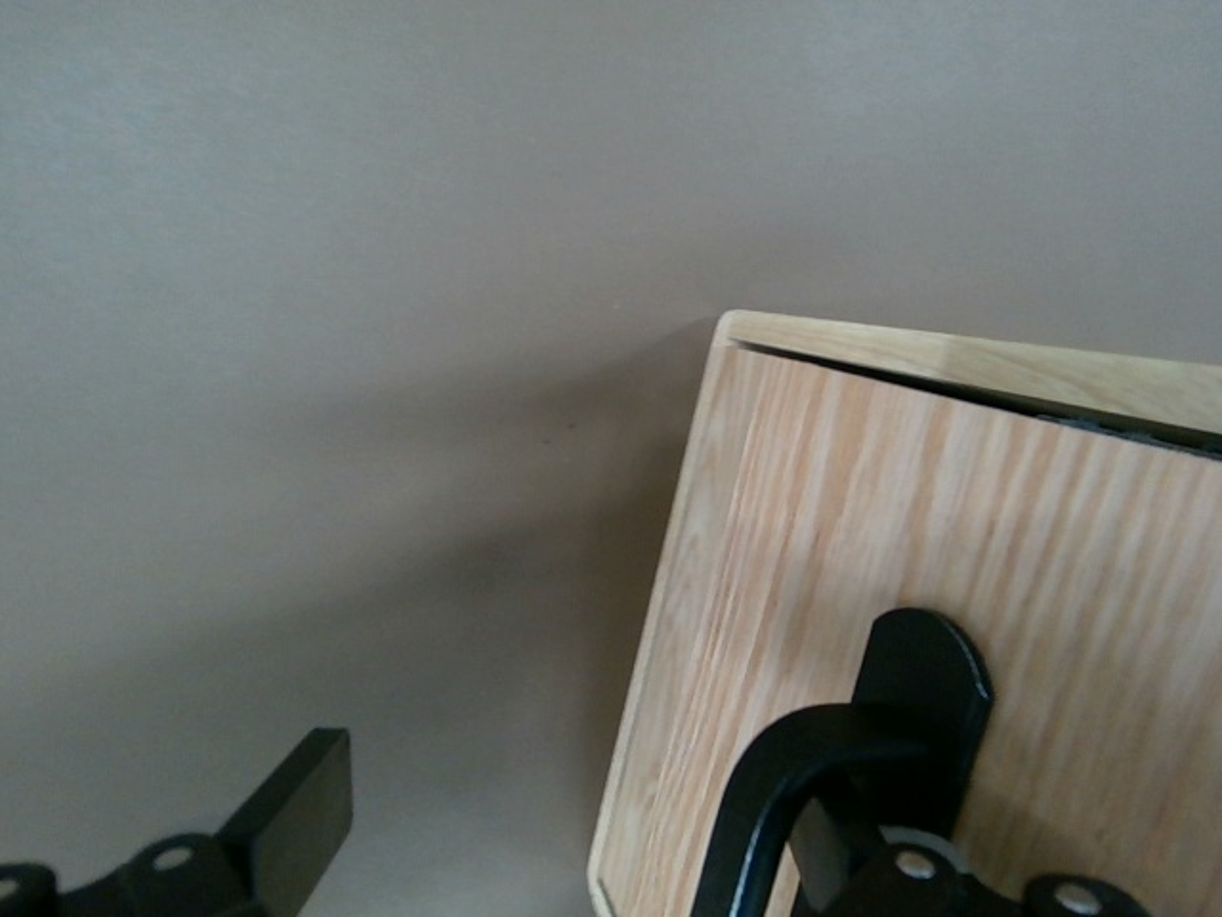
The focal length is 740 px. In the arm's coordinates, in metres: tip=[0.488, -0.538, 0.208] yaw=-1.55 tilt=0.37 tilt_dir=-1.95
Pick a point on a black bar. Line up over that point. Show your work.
Black bar: pixel (802, 793)
Going straight down, the gripper lands at: (441, 458)
Offset right in the picture: about 0.030 m
Offset up in the picture: about 0.005 m, ignoring height (the point only appears below the landing spot because of the viewpoint)
Picture right, in the arm's axes = (cos(yaw), sin(yaw)) = (cos(-1.55), sin(-1.55)) = (0.021, -1.000)
Picture up, in the arm's axes = (-sin(yaw), cos(yaw)) = (1.000, 0.021)
Move = offset right * picture right + offset up * picture up = 0.030 * (0.021, -1.000) + 0.005 * (1.000, 0.021) = (0.006, -0.030) m
Goal = tip + move = (0.488, -0.538) + (0.006, -0.030) = (0.494, -0.568) m
Length of the move = sqrt(0.006^2 + (-0.030)^2) = 0.031 m
Already lined up (within 0.02 m)? 0.031 >= 0.02, so no
